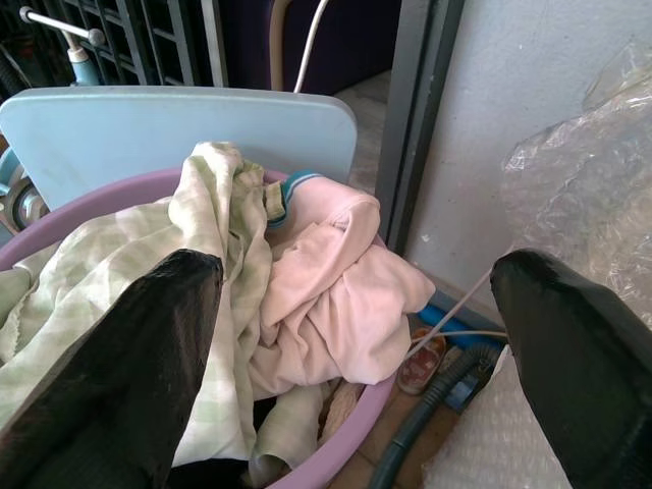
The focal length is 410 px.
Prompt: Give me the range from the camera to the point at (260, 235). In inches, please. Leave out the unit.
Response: 11.8

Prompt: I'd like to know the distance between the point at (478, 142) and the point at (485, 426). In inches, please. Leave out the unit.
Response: 24.2

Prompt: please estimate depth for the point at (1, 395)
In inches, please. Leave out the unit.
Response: 8.1

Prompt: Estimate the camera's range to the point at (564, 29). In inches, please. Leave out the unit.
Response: 22.5

